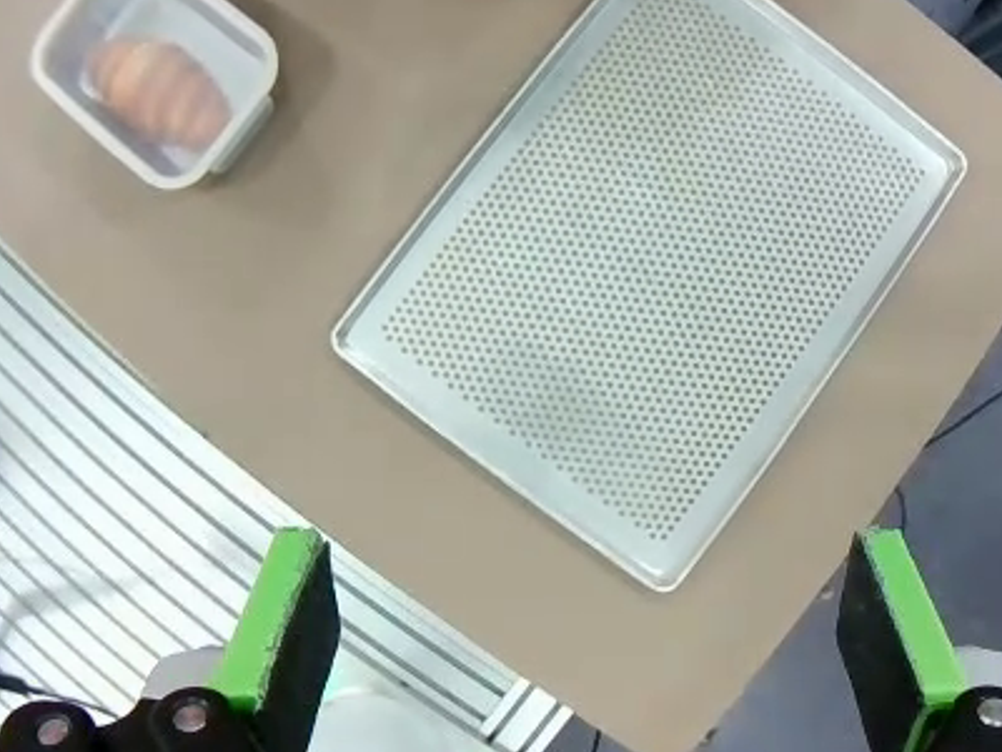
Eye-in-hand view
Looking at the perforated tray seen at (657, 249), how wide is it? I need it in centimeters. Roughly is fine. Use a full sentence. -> The true width of the perforated tray seen at (657, 249) is 31 cm.
